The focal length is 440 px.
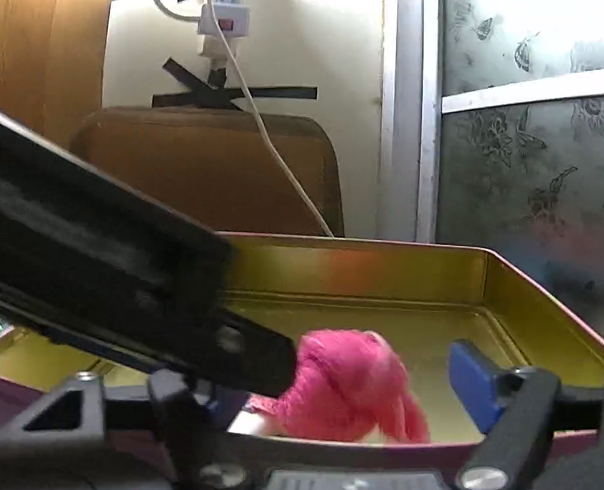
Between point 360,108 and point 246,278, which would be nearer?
point 246,278

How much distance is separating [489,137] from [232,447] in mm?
488

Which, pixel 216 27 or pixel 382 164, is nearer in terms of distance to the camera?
pixel 216 27

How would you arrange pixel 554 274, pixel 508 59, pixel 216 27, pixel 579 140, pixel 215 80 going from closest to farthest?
pixel 579 140, pixel 554 274, pixel 508 59, pixel 216 27, pixel 215 80

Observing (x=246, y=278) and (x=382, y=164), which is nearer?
(x=246, y=278)

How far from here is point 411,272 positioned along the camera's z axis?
41.4 cm

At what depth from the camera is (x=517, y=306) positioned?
1.036 feet

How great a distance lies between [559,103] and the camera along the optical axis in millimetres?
354

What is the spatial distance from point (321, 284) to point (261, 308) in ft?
0.206

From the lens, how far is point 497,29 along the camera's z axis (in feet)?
1.426

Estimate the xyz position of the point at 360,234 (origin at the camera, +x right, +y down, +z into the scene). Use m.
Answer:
(0.087, -0.015, 0.665)

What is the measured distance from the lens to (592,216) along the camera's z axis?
1.067ft

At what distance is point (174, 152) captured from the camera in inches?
21.43

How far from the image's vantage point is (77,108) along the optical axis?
539 millimetres

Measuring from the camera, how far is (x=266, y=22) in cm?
58.3

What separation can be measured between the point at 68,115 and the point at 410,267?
0.489 meters

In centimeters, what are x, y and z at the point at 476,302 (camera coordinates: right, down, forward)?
(16.7, 5.6, 40.2)

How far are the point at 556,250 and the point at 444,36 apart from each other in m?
0.348

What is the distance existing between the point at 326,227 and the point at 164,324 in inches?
19.13

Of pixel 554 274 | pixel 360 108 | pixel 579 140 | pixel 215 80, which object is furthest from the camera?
pixel 360 108

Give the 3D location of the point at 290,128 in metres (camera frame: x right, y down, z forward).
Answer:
(-0.017, -0.155, 0.579)

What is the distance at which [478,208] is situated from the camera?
50.0 centimetres

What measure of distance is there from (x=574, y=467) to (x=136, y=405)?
0.083 m
